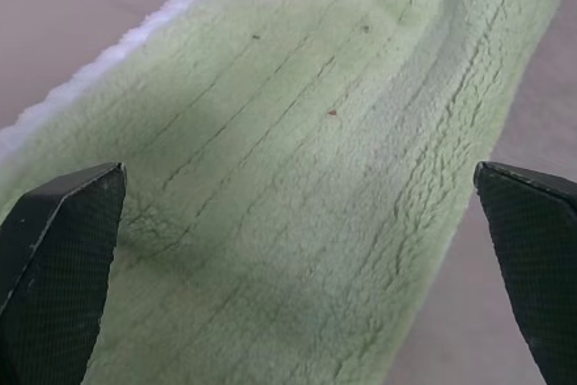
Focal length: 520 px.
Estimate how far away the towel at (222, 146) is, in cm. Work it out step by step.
Actual span ≈ 12.3 cm
Opposite edges: (131, 32), (392, 358)
Span in pixels = sqrt((392 - 131)^2 + (358 - 32)^2) = 418 px
Depth = focal length * actual span / span in pixels = 520 * 12.3 / 418 = 15.3 cm
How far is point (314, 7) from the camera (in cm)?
18.3
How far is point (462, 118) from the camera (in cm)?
16.4
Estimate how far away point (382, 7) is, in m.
0.188
